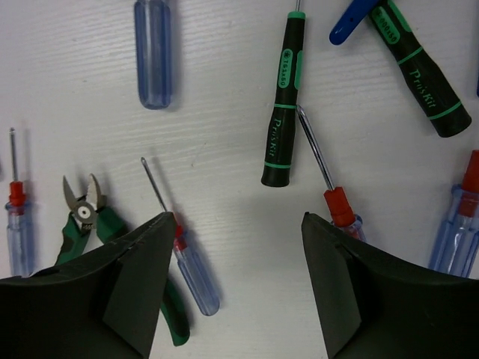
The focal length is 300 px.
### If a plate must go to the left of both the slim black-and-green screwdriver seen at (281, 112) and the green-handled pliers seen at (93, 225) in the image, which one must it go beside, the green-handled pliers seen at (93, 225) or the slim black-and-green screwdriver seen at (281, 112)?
the green-handled pliers

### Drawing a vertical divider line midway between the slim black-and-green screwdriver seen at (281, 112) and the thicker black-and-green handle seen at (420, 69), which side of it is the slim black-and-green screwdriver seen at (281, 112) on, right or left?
left

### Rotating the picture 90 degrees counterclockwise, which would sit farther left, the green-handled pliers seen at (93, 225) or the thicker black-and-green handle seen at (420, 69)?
the thicker black-and-green handle

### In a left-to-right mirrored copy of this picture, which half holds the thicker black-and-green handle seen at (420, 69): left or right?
left

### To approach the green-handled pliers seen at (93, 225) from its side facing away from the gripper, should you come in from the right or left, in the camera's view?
left

